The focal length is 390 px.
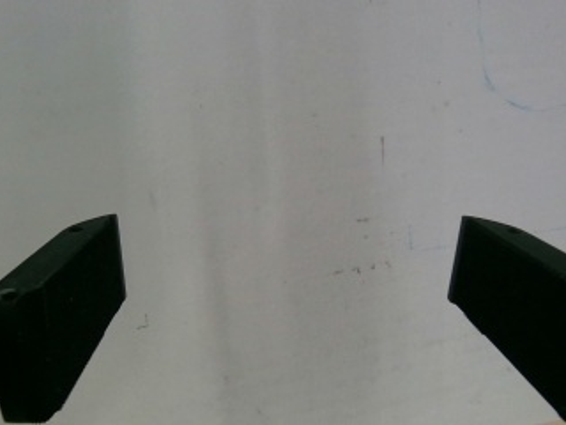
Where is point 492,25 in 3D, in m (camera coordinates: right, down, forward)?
(0.116, -0.104, 0.223)

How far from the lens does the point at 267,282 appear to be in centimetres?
20.8

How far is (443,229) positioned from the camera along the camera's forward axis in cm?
22.8

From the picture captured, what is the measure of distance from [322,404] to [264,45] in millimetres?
199

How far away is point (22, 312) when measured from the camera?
0.189 feet

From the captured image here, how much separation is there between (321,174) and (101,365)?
15.3 centimetres

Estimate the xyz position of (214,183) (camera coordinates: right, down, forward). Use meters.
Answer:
(-0.035, -0.015, 0.196)

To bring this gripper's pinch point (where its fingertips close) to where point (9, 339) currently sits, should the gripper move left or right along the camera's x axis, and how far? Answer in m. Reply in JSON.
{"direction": "left", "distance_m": 0.043}

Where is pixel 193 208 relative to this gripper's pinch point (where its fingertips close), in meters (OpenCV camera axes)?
(-0.045, -0.009, 0.082)

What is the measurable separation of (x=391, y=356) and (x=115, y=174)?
184 mm

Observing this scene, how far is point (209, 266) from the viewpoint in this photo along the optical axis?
0.20 metres

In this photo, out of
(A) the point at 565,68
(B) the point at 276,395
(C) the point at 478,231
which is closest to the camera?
(C) the point at 478,231

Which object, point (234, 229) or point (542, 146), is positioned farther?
point (542, 146)

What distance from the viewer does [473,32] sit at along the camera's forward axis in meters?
0.22

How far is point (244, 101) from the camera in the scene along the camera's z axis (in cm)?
19.6

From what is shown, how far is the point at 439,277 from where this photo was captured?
231 millimetres

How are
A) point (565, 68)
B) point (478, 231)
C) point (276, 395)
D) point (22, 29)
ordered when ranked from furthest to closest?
point (565, 68), point (276, 395), point (22, 29), point (478, 231)

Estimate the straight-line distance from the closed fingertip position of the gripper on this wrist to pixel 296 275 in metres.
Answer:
0.10

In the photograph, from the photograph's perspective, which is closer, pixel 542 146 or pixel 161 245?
pixel 161 245

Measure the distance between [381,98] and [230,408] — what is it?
0.19 metres

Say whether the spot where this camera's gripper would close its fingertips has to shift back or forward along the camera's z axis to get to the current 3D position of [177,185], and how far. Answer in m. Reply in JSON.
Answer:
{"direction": "forward", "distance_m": 0.079}

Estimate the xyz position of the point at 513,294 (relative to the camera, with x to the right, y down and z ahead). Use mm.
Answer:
(47, 17, 83)

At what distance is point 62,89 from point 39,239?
74 millimetres

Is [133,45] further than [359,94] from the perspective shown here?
No

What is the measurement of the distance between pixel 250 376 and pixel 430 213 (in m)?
0.14

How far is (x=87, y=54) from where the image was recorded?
0.18m

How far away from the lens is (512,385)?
0.819ft
